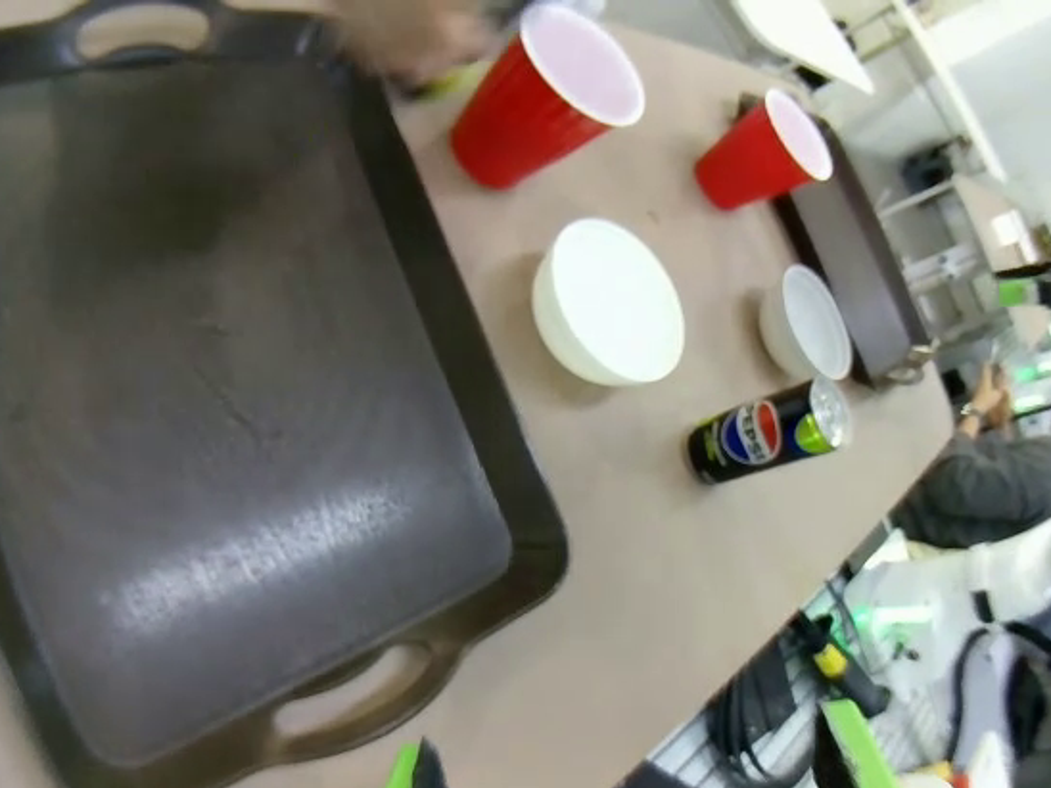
Which side is the tray at (265, 480) on compared to the red cup at (564, 85) in the image, right or left?
[A] left
[B] right
[A]
Determine whether the tray at (265, 480) is down or up from the red cup at (564, 85) in the image.
[A] down
[B] up
[A]
Is the can at (798, 422) under 2 cm wide?
[A] No
[B] Yes
[A]
To get to the bowl at (607, 305) in this view, which way must the can at (798, 422) slide, left or right?
[A] right
[B] left
[B]
Tell me whether the red cup at (564, 85) needs to go down or up in the image to reach the bowl at (607, 305).
[A] up
[B] down
[B]
Down or up in the picture: which way must the can at (798, 422) go to end up at the red cup at (564, 85)?
[A] up
[B] down
[A]
